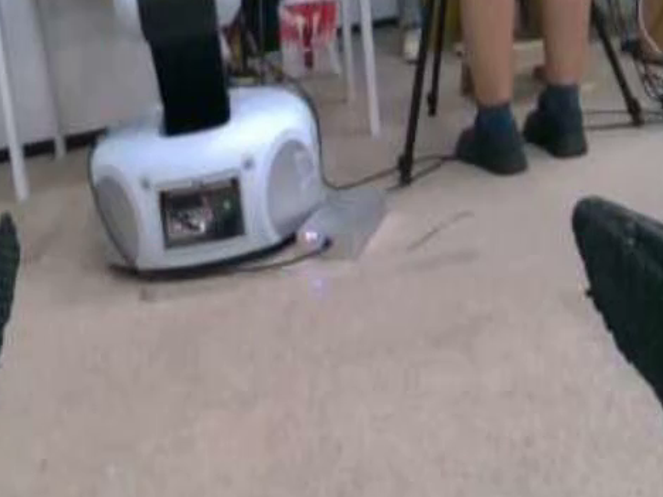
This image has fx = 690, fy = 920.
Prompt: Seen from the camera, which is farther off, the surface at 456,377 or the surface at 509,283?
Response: Probably the surface at 509,283.

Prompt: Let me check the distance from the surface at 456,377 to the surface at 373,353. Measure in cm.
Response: Around 12.4 cm, point to point.

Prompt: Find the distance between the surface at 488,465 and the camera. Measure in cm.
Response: The camera is 77.1 cm from the surface at 488,465.

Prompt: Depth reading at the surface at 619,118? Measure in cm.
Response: The depth is 176.0 cm.

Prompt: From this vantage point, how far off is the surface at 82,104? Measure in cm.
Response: Its depth is about 208.0 cm.

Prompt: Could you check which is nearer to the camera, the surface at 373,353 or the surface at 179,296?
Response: That would be the surface at 373,353.

